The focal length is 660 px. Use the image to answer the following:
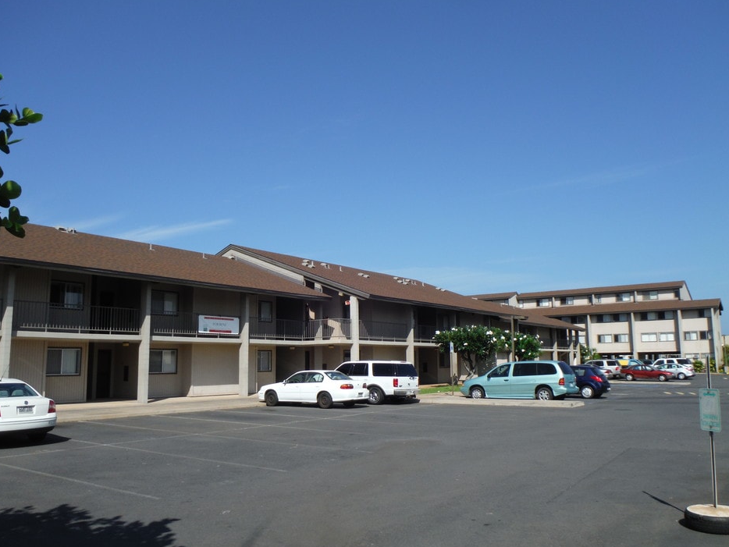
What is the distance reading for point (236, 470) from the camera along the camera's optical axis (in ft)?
38.5

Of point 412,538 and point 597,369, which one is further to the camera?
point 597,369

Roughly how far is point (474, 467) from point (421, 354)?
33895 mm

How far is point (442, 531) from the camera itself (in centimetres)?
748

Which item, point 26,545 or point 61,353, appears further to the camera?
point 61,353

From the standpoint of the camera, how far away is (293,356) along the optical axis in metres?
37.2

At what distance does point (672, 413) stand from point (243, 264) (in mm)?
23351

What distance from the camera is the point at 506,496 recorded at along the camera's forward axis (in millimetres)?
9235

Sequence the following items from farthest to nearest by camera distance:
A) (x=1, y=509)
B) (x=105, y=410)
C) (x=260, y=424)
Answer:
(x=105, y=410) > (x=260, y=424) > (x=1, y=509)

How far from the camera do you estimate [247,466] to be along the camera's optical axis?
12152 millimetres

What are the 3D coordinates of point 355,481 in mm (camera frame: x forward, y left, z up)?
(10600, 144, -3336)

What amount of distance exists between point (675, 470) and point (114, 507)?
8.96 metres

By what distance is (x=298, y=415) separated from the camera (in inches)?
866

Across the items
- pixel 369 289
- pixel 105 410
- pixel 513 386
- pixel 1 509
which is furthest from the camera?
pixel 369 289

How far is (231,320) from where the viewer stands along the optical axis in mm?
30477

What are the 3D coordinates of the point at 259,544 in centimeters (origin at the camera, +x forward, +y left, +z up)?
(708, 113, -291)

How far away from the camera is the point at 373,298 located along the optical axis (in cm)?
3522

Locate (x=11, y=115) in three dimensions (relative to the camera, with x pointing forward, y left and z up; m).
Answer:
(4.23, 2.26, 1.01)

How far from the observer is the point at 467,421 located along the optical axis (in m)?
20.1

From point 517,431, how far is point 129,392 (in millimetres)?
18358

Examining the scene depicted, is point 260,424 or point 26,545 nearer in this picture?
point 26,545

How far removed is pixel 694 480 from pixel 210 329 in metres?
22.5

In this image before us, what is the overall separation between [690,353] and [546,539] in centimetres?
7621
